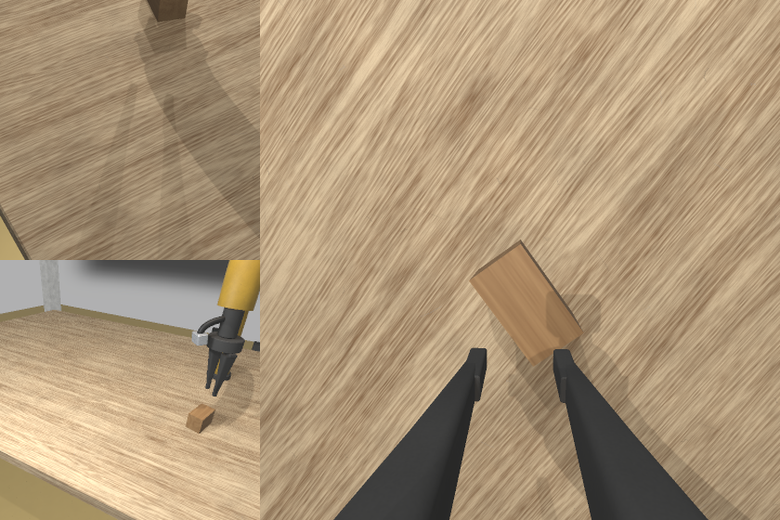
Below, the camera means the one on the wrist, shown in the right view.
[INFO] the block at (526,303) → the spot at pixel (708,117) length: 192mm
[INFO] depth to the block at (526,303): 192mm
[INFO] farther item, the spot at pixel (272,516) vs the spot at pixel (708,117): the spot at pixel (272,516)
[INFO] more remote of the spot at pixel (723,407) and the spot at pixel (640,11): the spot at pixel (723,407)
